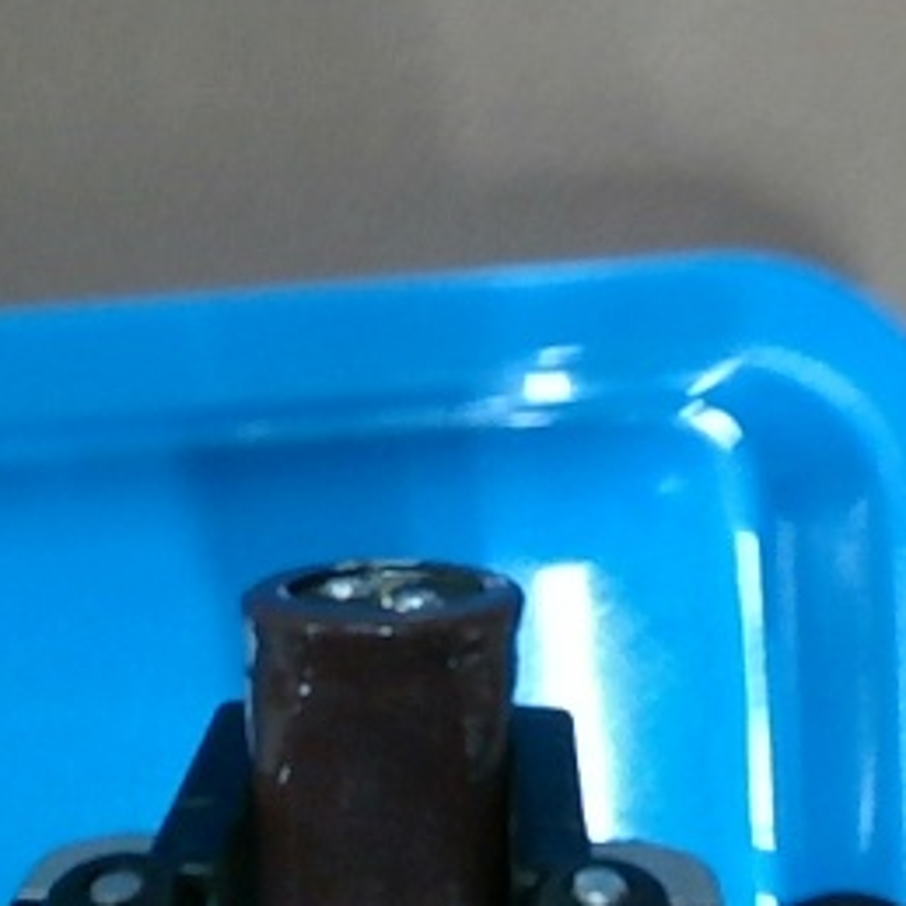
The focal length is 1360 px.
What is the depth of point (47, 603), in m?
0.199
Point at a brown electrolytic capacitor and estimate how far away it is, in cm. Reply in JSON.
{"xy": [383, 655], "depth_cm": 12.9}
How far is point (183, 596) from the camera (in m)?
0.201
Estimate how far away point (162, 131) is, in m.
0.196
